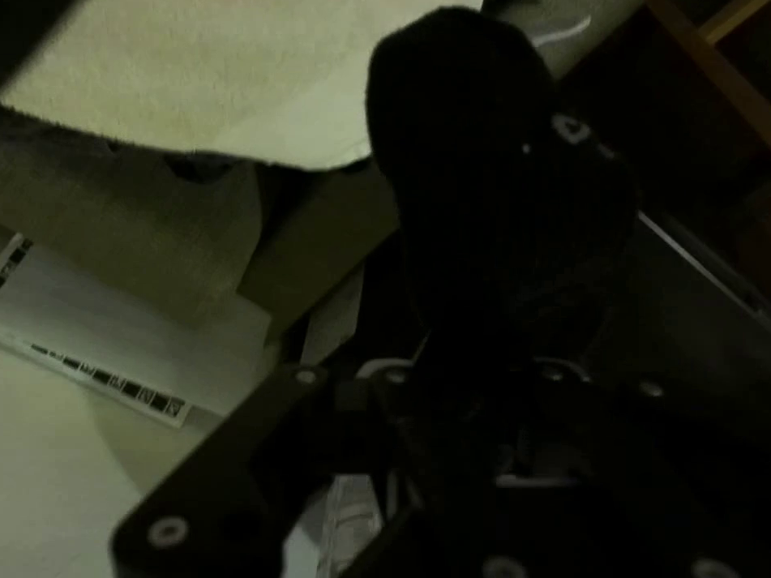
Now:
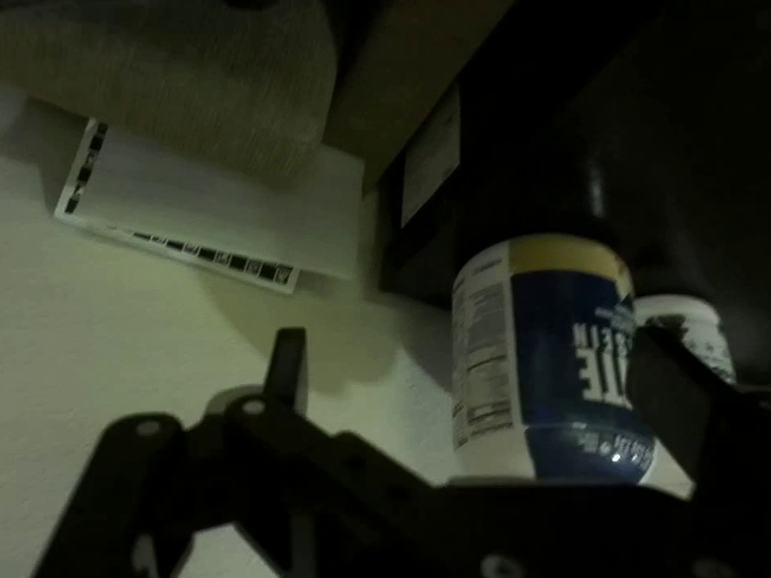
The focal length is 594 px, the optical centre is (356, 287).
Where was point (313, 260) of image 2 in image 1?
[206, 398]
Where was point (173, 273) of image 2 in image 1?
[63, 390]
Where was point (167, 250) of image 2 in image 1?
[62, 367]
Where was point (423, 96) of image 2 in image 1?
[331, 268]
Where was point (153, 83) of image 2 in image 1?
[90, 216]
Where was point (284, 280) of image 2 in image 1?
[174, 413]
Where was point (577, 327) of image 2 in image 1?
hidden
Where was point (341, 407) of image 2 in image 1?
hidden
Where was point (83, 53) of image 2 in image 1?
[31, 180]
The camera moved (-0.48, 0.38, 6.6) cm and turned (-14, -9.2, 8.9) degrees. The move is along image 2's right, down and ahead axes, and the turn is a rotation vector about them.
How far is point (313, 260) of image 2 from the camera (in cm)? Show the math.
Same point in image 1: (206, 398)
Lens distortion: small
With the camera's turn undone = (206, 398) rotated by (14, 9.2, -8.9) degrees = (313, 265)
Parallax in y = 265 - 260 = 5 px, too small to triangulate
Depth ≈ 70.2 cm
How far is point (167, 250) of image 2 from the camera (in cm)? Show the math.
Same point in image 1: (62, 367)
Lens distortion: small
With the camera's turn undone = (62, 367) rotated by (14, 9.2, -8.9) degrees = (179, 255)
Parallax in x = 179 - 167 = 12 px
Pixels from centre = 179 - 356 = -177 px
Depth = (focal length * move right - pixels from centre * move ahead) / parallax = (594 * (-0.48) - (-177) * 6.6) / 12 = (-285.12 - (-1168.2)) / 12 = 883.08 / 12 = 73.6 cm
